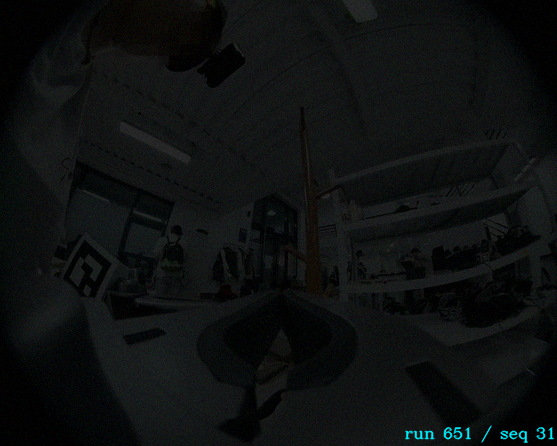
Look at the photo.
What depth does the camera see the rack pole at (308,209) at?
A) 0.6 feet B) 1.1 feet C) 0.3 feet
B
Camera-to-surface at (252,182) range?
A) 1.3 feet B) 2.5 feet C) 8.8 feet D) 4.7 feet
C
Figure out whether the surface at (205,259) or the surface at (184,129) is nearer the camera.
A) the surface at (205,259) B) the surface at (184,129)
B
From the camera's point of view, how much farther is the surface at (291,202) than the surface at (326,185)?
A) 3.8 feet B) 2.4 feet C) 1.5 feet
A
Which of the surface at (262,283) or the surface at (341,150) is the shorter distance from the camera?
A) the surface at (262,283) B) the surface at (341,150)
B
